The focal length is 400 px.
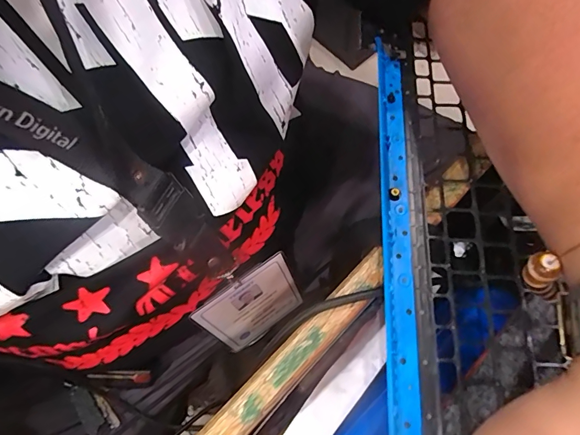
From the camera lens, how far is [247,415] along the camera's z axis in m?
0.203

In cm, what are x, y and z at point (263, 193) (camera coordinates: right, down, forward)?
(-2.1, -2.0, 33.6)

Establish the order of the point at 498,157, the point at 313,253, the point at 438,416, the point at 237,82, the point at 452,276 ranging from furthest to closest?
the point at 313,253 → the point at 237,82 → the point at 452,276 → the point at 438,416 → the point at 498,157

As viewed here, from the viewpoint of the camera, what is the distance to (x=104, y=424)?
1.176ft

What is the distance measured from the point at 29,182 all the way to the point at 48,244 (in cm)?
3.6

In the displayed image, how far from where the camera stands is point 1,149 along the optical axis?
8.32 inches

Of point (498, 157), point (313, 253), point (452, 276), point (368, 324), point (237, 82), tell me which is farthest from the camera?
point (313, 253)

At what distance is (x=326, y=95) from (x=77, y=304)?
32.6 centimetres

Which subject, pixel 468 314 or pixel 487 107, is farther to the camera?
pixel 468 314

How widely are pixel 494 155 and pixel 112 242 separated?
0.779 ft

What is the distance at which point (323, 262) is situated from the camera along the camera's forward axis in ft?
1.450

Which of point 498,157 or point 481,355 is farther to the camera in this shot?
point 481,355

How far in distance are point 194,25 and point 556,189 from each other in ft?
0.649

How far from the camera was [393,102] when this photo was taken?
266mm

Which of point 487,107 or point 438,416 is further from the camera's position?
point 438,416

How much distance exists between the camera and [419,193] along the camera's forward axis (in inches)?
9.40

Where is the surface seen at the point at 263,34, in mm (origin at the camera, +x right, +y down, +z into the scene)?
(-16, -114, 254)

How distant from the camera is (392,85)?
0.887 ft

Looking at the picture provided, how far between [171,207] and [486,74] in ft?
0.629

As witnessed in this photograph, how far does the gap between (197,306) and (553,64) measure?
29.8 cm

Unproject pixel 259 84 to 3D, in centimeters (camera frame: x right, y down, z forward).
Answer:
(-2.0, -8.7, 26.5)

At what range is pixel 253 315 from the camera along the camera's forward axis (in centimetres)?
41.5

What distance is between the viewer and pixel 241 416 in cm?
20.3
